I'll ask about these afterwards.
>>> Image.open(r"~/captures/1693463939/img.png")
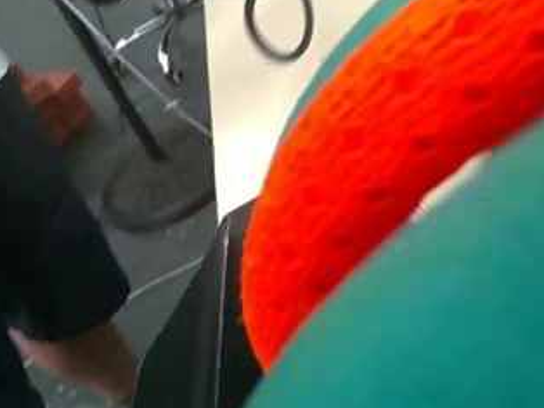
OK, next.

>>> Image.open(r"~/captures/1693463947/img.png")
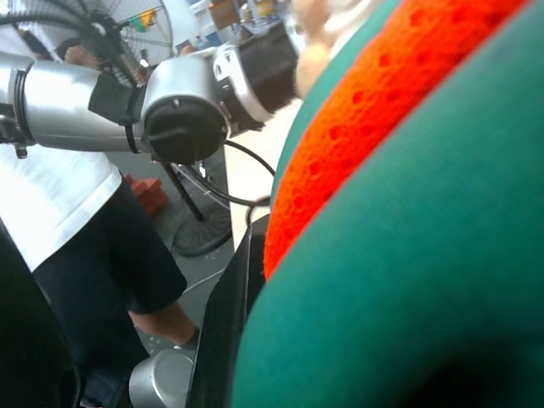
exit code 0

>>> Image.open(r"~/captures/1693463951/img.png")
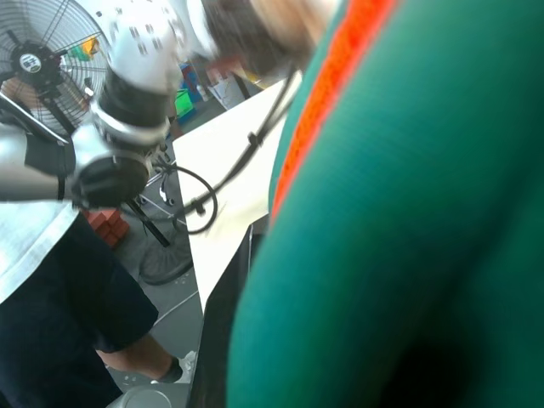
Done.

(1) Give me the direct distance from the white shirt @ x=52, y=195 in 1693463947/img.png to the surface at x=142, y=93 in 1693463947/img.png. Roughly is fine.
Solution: 452 millimetres.
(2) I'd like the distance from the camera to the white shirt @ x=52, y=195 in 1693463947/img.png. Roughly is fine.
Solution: 604 millimetres.
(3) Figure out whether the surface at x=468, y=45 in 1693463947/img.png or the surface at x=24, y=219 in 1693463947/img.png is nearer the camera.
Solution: The surface at x=468, y=45 in 1693463947/img.png.
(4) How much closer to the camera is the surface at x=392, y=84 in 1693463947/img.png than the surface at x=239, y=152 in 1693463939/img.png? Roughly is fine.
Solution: 384 millimetres.
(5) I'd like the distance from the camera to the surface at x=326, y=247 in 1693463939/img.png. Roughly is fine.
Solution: 71 millimetres.
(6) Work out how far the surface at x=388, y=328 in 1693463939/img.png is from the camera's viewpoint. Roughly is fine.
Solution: 63 millimetres.
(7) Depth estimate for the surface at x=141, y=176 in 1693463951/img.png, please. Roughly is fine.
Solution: 295 millimetres.
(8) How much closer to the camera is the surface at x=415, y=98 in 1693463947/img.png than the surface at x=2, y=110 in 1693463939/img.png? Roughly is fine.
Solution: 654 millimetres.
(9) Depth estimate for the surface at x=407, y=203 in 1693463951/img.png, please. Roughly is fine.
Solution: 51 millimetres.
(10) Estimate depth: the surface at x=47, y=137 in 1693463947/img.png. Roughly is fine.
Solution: 275 millimetres.
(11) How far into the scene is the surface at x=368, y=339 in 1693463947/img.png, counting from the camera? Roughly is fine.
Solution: 54 millimetres.
